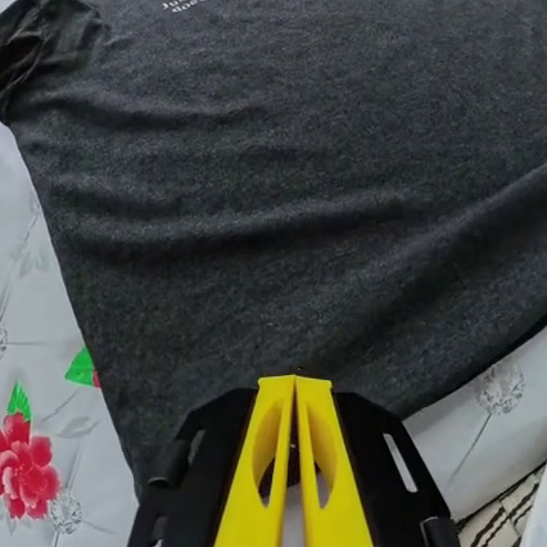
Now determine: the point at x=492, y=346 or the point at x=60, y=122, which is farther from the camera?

point at x=60, y=122

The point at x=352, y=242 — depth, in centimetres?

21.0

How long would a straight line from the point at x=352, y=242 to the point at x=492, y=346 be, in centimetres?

10.2

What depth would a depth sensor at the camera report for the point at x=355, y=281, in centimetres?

20.0

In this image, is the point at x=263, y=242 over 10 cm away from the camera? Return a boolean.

True

